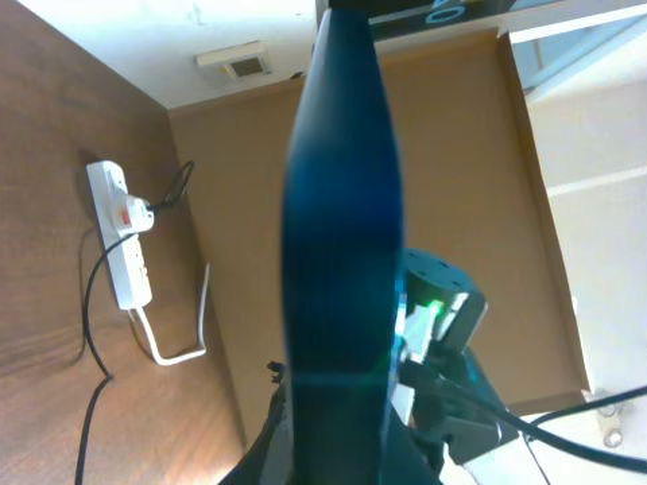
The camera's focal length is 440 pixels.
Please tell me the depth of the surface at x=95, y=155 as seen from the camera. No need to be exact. 64 centimeters
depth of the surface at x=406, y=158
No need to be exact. 97 centimeters
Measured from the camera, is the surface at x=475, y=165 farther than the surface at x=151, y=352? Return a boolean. true
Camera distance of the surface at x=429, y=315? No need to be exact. 28 centimeters
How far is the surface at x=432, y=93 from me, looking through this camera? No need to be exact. 97 centimeters
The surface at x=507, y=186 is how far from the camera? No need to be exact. 95 centimeters
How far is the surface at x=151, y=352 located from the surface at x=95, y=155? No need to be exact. 30 centimeters
